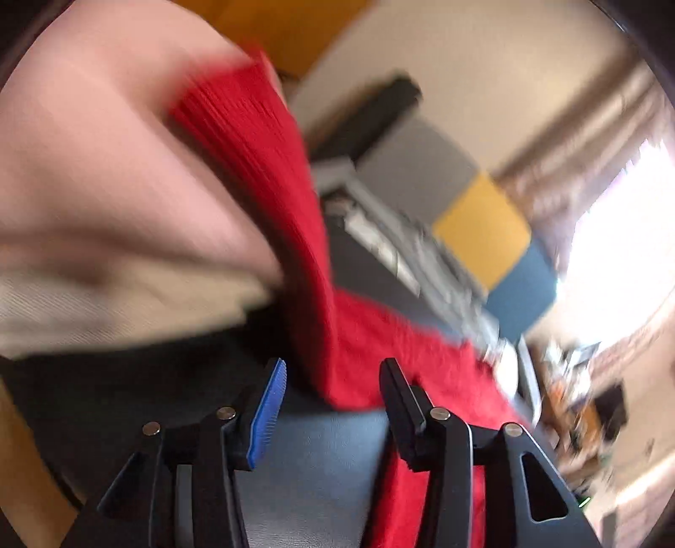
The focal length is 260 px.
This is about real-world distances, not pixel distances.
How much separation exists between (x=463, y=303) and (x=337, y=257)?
70.5 centimetres

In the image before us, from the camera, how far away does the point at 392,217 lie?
863mm

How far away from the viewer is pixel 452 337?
0.529m

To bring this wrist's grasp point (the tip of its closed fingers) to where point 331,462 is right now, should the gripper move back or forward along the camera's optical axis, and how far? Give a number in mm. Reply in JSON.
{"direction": "forward", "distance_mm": 69}

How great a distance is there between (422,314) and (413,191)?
62.3cm

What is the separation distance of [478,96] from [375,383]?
4.339ft

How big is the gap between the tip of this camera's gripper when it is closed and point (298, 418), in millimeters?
117

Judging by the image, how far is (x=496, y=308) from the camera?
1019mm

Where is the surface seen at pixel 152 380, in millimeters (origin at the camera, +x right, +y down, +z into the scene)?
(-135, 66, 152)

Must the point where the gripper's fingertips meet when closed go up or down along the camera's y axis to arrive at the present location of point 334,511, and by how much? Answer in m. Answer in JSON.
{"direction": "down", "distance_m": 0.155}

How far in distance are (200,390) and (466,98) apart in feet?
4.594

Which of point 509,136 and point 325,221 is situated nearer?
point 325,221

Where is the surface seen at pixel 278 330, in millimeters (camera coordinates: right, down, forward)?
(-55, 39, 261)

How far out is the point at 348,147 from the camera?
950mm

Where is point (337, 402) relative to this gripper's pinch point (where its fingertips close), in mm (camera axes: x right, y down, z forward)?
(6, 75, 112)

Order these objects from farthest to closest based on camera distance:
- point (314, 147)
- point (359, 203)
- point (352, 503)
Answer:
point (314, 147) > point (359, 203) > point (352, 503)

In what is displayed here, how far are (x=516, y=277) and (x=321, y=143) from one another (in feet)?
3.419

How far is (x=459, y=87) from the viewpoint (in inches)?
32.19

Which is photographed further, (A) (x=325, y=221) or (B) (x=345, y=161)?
(B) (x=345, y=161)

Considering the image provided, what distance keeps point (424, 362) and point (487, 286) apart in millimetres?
846

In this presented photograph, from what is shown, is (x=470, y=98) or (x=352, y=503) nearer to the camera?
(x=352, y=503)

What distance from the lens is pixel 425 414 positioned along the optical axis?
0.253 ft

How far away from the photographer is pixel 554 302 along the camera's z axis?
0.982m

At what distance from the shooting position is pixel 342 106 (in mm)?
1036

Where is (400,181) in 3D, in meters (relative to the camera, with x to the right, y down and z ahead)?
(0.267, -0.432, 0.914)

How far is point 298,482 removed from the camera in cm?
17.0

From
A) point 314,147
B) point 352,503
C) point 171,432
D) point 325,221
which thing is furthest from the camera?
point 314,147
